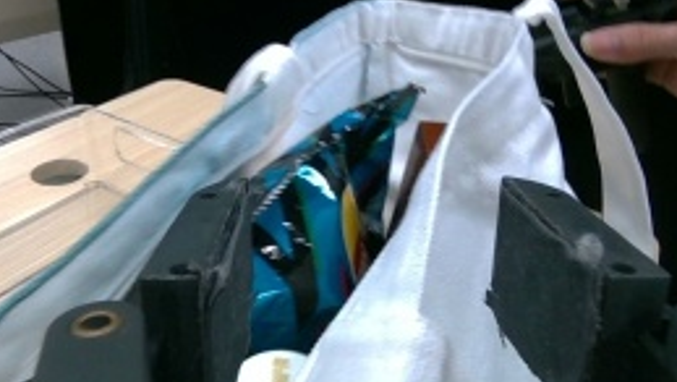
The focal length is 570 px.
**Let me know the depth of the spot at (388, 58).**
Approx. 32.2 cm.

**Let me know the depth of the spot at (573, 354).**
Approx. 8.0 cm.

**Let me know the depth of the spot at (100, 71).**
Approx. 145.2 cm.

